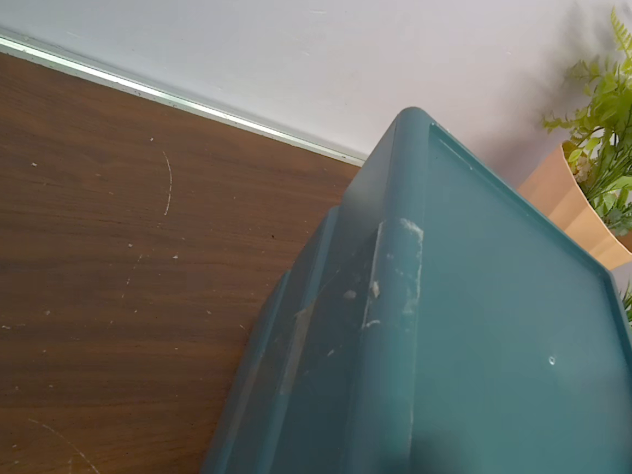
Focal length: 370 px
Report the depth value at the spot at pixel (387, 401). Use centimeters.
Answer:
7.8 cm.
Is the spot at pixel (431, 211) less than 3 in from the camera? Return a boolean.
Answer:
False
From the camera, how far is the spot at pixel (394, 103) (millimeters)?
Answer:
497 mm.
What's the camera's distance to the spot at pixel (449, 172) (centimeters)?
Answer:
17.5 cm.
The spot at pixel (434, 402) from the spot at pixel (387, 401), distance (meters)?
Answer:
0.034 m.
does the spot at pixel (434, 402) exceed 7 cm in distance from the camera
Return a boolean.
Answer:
True
